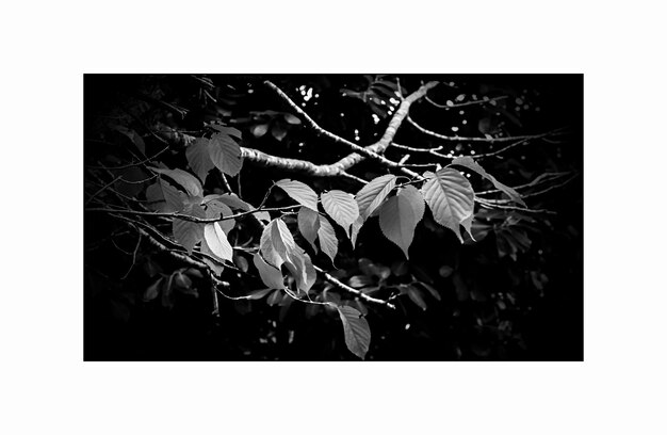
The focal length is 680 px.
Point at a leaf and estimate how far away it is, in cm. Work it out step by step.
Location: (489, 177)
Edge pixels: (457, 157), (525, 205)
Size in pixels = √((525 - 457)² + (205 - 157)²) = 83 px
True size ≈ 10.5 cm
Depth = focal length × true size / size in pixels = 680 × 10.5 / 83 = 86.0 cm
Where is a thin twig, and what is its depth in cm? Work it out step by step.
Location: (186, 215)
Edge pixels: (84, 209), (295, 207)
Size in pixels = √((295 - 84)² + (209 - 207)²) = 211 px
True size ≈ 29.9 cm
Depth = focal length × true size / size in pixels = 680 × 29.9 / 211 = 96.4 cm
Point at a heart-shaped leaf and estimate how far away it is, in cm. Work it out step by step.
Location: (450, 198)
Edge pixels: (441, 170), (461, 242)
Size in pixels = √((461 - 441)² + (242 - 170)²) = 75 px
True size ≈ 9.0 cm
Depth = focal length × true size / size in pixels = 680 × 9.0 / 75 = 81.6 cm
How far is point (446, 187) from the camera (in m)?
0.828
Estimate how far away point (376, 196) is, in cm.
84.6
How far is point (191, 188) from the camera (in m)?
1.161
